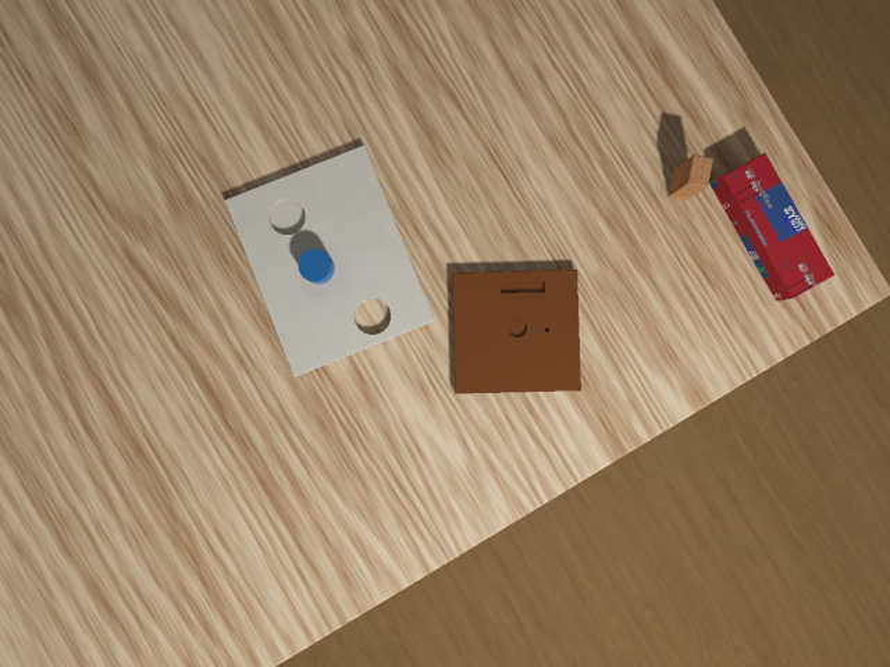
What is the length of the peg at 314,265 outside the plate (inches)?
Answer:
0.8
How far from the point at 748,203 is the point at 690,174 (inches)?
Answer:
2.6
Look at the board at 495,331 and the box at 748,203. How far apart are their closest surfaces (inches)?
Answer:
6.0
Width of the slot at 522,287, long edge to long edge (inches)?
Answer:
0.4
